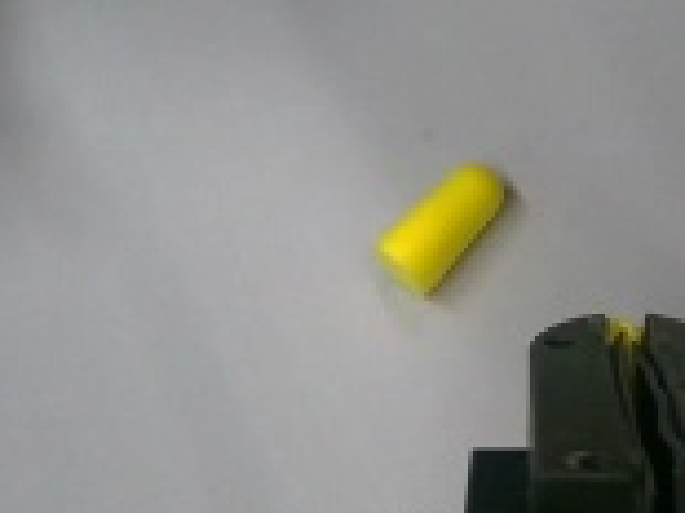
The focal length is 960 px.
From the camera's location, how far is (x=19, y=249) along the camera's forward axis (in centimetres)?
21.1

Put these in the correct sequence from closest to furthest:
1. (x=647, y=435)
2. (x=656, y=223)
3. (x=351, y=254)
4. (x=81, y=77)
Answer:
(x=647, y=435) < (x=656, y=223) < (x=351, y=254) < (x=81, y=77)

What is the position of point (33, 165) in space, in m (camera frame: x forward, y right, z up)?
(0.221, -0.064, 0.019)

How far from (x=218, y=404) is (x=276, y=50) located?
0.257ft

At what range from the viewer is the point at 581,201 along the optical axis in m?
0.168

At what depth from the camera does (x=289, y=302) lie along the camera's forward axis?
181mm

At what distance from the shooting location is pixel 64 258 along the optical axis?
206 mm

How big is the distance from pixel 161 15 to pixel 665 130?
0.118 m

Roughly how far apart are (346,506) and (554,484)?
0.090 meters

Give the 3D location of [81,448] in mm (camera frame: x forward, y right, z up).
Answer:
(183, -46, -35)

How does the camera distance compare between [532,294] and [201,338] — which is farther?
[201,338]

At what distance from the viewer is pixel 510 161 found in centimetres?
17.8

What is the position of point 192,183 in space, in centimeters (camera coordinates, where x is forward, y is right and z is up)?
(20.3, -2.9, 1.4)

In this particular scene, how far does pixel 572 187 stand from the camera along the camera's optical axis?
6.71 inches

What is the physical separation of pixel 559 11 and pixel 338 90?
0.155 ft

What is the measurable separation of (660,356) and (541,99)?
9.6 cm

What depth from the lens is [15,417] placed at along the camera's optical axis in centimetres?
19.2

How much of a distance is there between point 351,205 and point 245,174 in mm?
25

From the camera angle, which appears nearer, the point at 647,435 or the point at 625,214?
the point at 647,435

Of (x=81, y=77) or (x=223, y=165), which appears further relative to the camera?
(x=81, y=77)

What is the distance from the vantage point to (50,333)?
0.198 metres

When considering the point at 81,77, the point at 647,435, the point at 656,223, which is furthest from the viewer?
the point at 81,77

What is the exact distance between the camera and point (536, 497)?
0.074 meters
